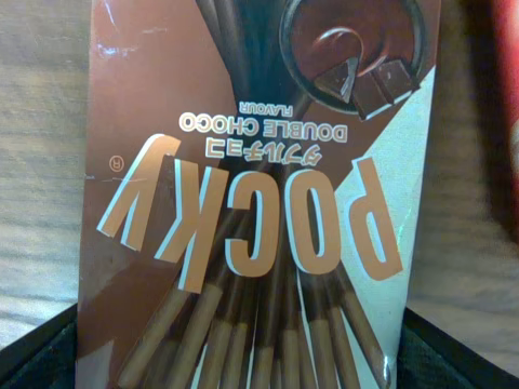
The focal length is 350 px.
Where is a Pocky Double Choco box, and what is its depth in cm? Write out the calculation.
Pixel: (261, 96)
Endpoints: (86, 185), (418, 201)
Span in the image = sqrt((418 - 86)^2 + (201 - 185)^2) = 332 px
Physical span ≈ 7.1 cm
Distance from the camera = focal length * physical span / span in the image = 350 * 7.1 / 332 = 7.5 cm
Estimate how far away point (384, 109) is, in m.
0.074
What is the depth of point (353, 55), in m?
0.073
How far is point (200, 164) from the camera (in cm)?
7.2
